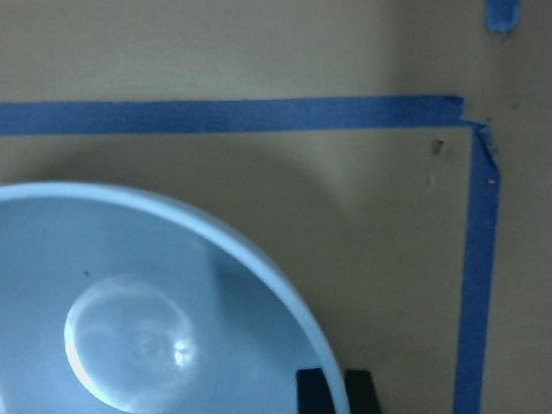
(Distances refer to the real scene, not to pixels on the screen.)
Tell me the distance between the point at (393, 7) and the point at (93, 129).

~9.9 cm

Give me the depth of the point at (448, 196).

16.8 cm or so.

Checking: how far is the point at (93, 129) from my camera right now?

Roughly 16.9 cm.

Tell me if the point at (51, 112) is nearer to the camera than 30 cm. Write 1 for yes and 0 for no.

1

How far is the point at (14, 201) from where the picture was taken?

It's 14.4 cm away.

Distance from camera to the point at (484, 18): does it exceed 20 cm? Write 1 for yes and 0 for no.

0

